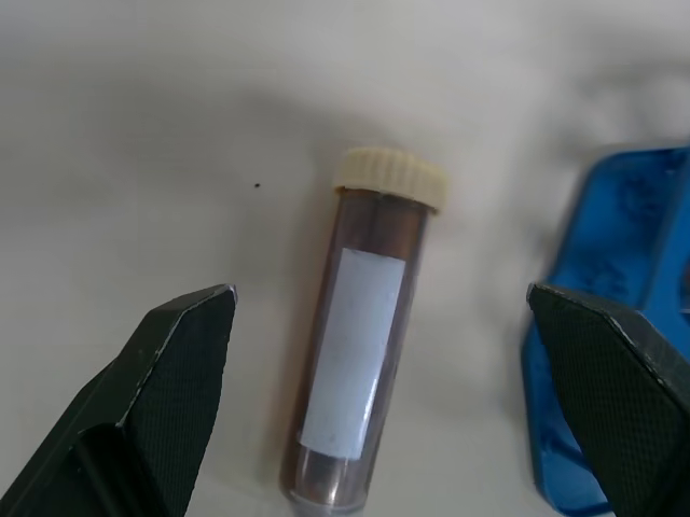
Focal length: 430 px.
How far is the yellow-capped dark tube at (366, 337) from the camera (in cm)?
13.7
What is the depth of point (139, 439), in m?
0.059
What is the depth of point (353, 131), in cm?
14.9
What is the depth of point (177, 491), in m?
0.067
